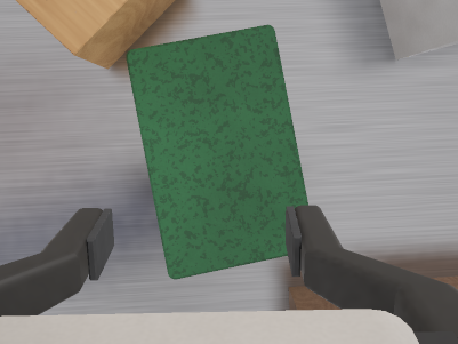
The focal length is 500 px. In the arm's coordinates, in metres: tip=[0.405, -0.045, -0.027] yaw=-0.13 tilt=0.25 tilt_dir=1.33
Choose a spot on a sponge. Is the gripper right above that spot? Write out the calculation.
Sponge: pixel (217, 148)
Where the gripper would land: (207, 187)
Gap right in the image ≈ 0.004 m
Gap up in the image ≈ 0.016 m
Image right, in the arm's axes = (cos(yaw), sin(yaw)) = (cos(-0.13), sin(-0.13)) = (0.992, -0.130)
Image up, in the arm's axes = (-sin(yaw), cos(yaw)) = (0.130, 0.992)
Move = gap right * image right + gap up * image up = 0.004 * (0.992, -0.130) + 0.016 * (0.130, 0.992) = (0.006, 0.015) m
New position = tip + move = (0.405, -0.045) + (0.006, 0.015) = (0.411, -0.030) m
Distance to move = sqrt(0.006^2 + 0.015^2) = 0.016 m
Lined up (within 0.02 m)? 0.016 < 0.02, so yes
